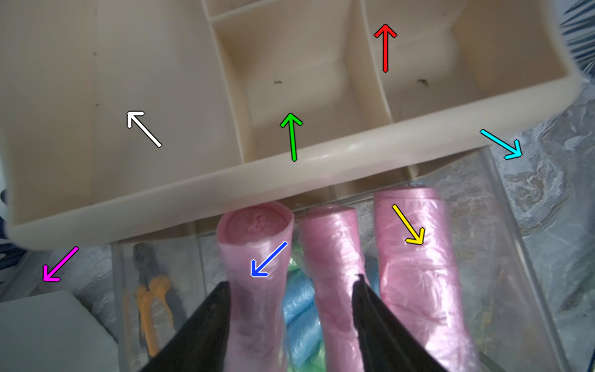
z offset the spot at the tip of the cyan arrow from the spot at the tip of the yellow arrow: 18.9 centimetres
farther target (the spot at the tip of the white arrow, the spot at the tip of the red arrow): the spot at the tip of the white arrow
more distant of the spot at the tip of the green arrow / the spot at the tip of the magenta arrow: the spot at the tip of the magenta arrow
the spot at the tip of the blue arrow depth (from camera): 8.7 centimetres
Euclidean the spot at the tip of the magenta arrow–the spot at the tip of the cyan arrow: 75.5 centimetres
